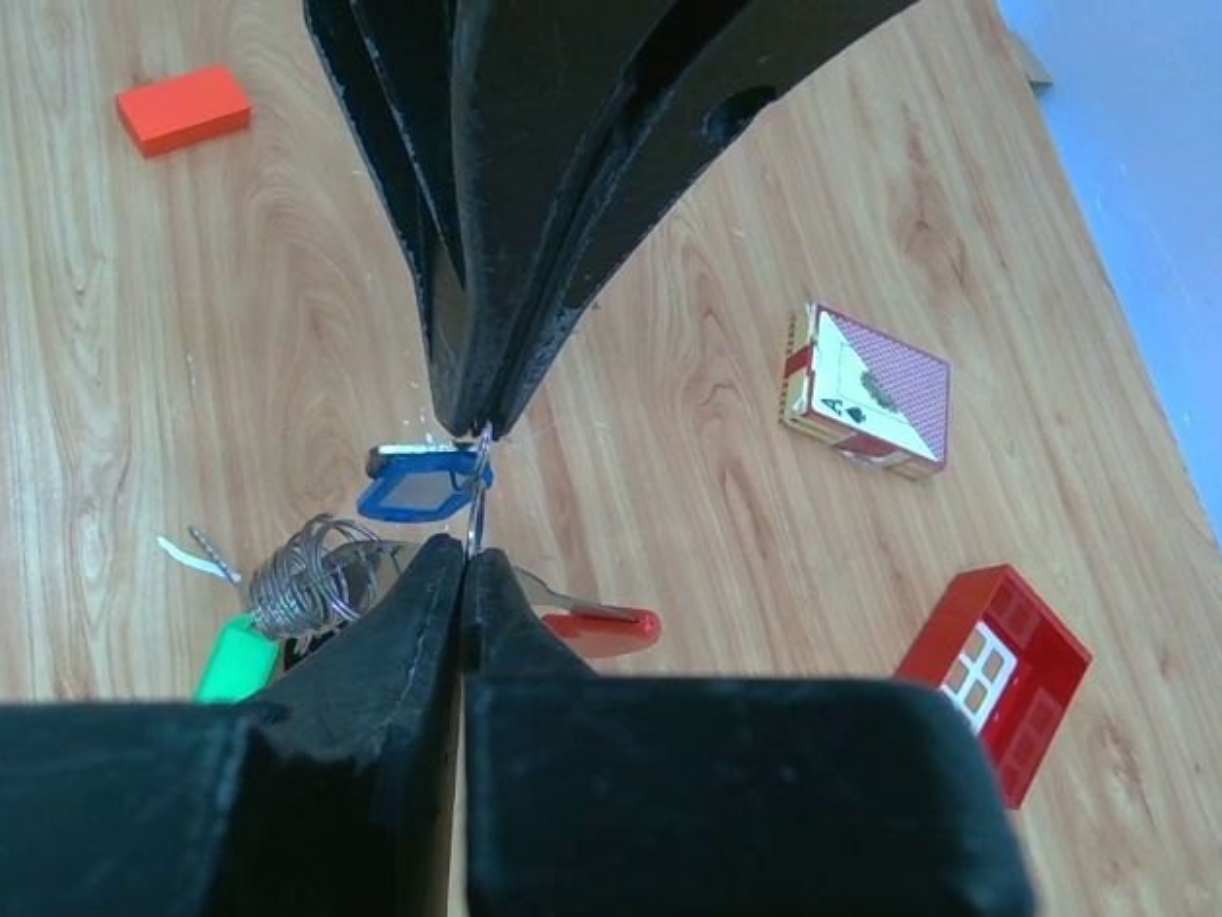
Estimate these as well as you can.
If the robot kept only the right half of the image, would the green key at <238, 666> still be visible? No
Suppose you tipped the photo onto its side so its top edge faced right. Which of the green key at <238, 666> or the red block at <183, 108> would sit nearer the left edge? The green key
